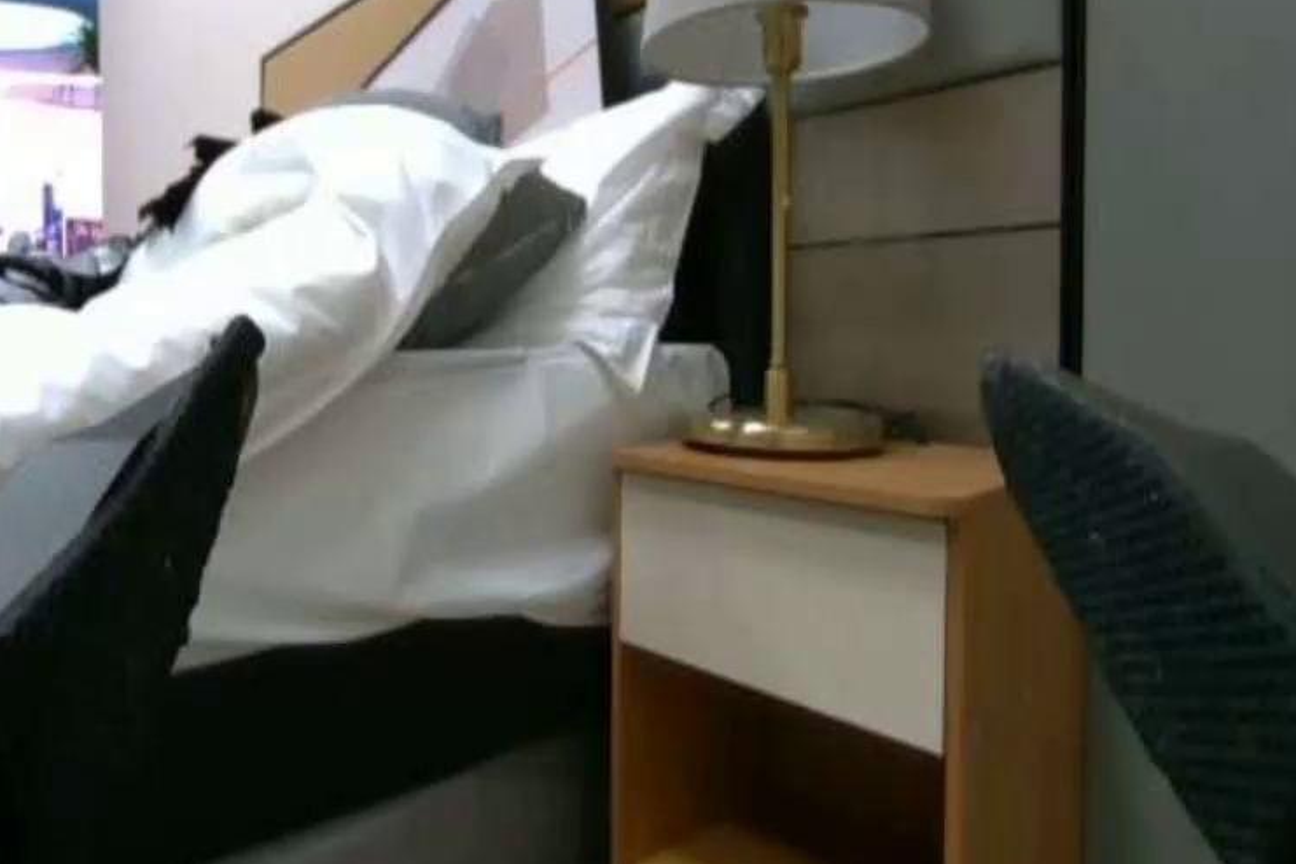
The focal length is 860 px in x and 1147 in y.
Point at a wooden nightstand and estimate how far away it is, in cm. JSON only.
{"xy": [850, 661], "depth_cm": 72.2}
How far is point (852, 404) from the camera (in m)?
1.047
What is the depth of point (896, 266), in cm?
100.0
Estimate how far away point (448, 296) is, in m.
0.972
